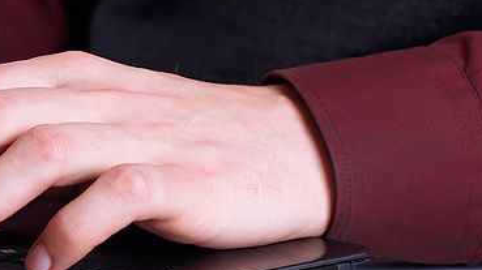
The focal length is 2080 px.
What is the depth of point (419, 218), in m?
0.86
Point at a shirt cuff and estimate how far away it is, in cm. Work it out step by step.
Location: (402, 153)
Edge pixels: (353, 59), (460, 262)
Size in pixels = √((460 - 353)² + (262 - 59)²) = 229 px
Actual size ≈ 9.5 cm
Distance from the camera = focal length × actual size / size in pixels = 2080 × 9.5 / 229 = 86.3 cm
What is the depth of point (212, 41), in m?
1.15
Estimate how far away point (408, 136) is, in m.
0.85
